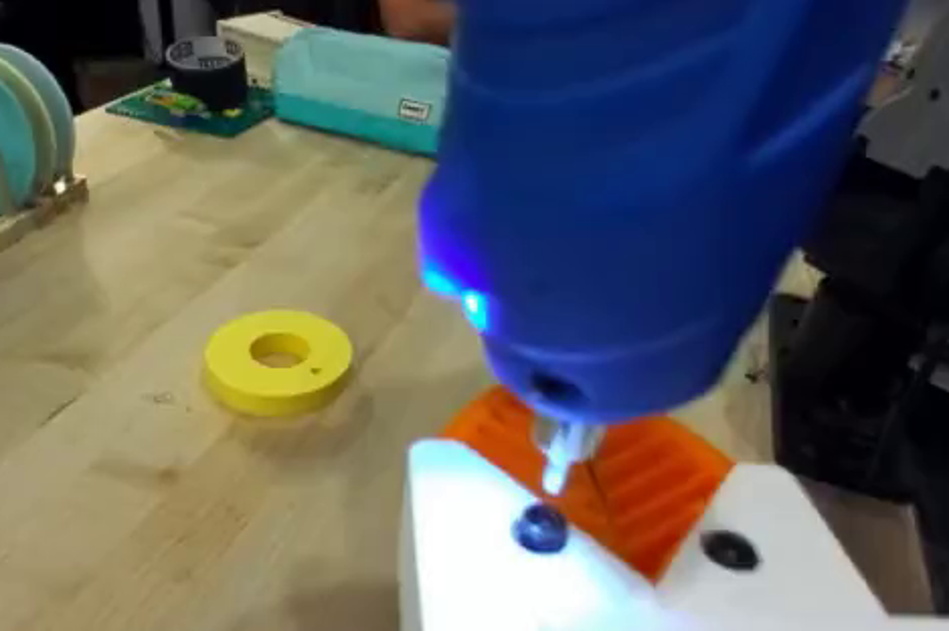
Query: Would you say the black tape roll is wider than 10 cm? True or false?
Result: False.
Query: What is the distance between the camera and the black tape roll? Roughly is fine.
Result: 81 cm.
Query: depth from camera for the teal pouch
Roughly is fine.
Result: 77 cm.
